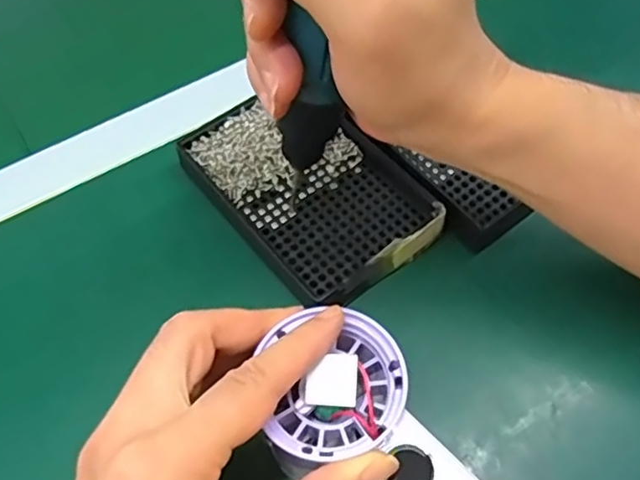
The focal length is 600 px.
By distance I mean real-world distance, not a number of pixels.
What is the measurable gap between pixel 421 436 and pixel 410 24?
0.507 ft

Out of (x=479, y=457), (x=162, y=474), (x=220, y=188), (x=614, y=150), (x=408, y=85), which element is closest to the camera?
(x=162, y=474)

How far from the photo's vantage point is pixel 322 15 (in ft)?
0.64

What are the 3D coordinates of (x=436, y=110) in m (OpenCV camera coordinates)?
(0.042, -0.047, 0.220)

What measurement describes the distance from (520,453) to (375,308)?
0.318 feet

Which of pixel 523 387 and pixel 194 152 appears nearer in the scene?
pixel 523 387

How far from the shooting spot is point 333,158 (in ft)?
1.16

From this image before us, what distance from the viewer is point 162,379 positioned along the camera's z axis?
220mm

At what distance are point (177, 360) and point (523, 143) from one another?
155mm

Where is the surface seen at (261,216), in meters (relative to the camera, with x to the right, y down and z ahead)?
(-0.032, -0.013, 0.336)

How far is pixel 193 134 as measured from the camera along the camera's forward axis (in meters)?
0.36

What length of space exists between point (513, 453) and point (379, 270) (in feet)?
0.35

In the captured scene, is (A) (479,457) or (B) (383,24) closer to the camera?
(B) (383,24)

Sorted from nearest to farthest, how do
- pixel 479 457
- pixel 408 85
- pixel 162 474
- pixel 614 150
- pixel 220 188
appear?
1. pixel 162 474
2. pixel 408 85
3. pixel 614 150
4. pixel 479 457
5. pixel 220 188

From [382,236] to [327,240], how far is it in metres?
0.03

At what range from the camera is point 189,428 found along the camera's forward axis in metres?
0.19

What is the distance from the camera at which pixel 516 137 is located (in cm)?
23.2

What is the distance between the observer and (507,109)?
228 mm

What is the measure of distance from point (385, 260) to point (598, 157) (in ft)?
0.39

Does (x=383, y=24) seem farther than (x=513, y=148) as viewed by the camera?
No

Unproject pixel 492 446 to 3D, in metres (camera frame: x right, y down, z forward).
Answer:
(0.079, 0.095, 0.279)

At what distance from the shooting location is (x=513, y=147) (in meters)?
0.23

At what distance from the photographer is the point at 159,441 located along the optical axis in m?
0.19
